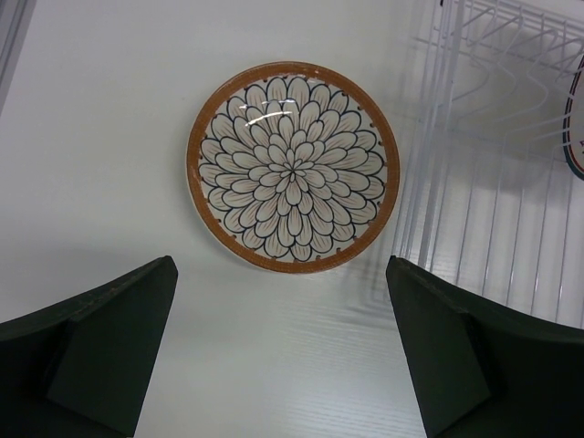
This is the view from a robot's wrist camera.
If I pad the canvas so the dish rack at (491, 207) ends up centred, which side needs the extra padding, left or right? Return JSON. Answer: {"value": "right"}
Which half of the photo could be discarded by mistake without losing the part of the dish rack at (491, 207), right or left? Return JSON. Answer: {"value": "left"}
